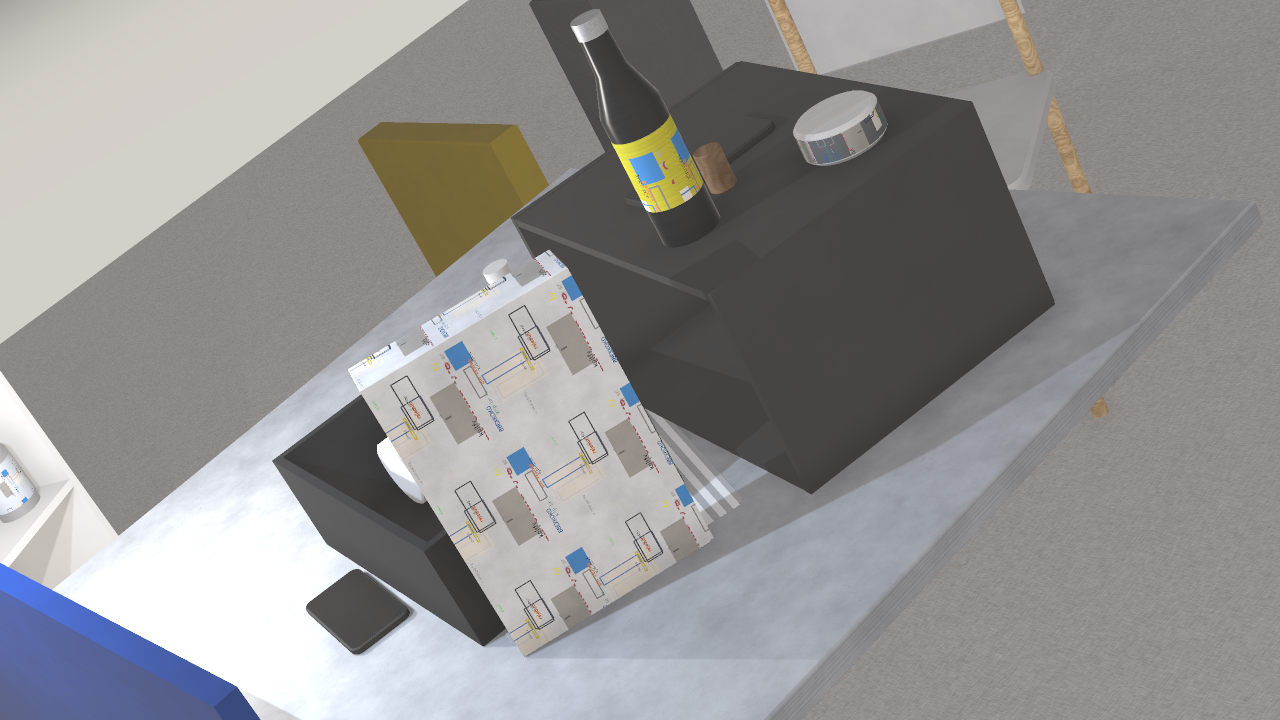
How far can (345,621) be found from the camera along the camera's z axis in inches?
78.77

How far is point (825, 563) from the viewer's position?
5.669 ft

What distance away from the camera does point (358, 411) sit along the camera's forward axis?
7.079 feet

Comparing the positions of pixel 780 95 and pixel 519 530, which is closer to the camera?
pixel 519 530

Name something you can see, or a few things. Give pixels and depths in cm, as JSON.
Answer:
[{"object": "cylinder", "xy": [715, 168], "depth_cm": 188.7}, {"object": "phone", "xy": [357, 611], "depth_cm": 200.7}]

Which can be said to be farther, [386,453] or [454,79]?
[454,79]

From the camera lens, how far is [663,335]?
7.234 feet

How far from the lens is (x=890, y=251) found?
1.809 metres

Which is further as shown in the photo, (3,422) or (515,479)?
(3,422)

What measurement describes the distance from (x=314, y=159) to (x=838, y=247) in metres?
4.823

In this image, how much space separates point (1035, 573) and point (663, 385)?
1101mm

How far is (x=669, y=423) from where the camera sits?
2060 mm

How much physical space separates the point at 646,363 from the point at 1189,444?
1.268 meters

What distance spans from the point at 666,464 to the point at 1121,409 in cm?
165.5

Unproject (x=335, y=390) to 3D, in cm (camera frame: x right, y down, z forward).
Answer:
(-39.1, 3.9, 252.2)

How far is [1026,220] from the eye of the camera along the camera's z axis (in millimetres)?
2083

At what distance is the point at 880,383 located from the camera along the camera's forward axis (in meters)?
1.837

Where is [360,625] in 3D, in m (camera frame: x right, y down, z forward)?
(-0.282, 0.268, 1.981)
